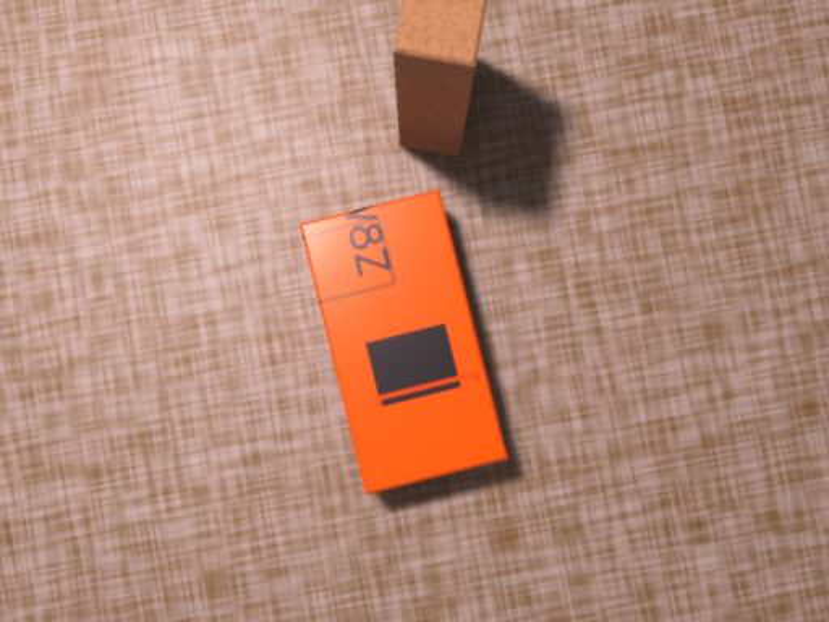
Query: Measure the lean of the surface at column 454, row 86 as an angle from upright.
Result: 0 deg
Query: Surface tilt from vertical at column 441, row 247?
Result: 89 deg
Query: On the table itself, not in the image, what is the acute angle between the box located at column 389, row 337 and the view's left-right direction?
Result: 76 deg
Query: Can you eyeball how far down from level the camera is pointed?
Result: 86 deg
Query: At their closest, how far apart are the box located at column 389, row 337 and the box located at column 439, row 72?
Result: 15 millimeters
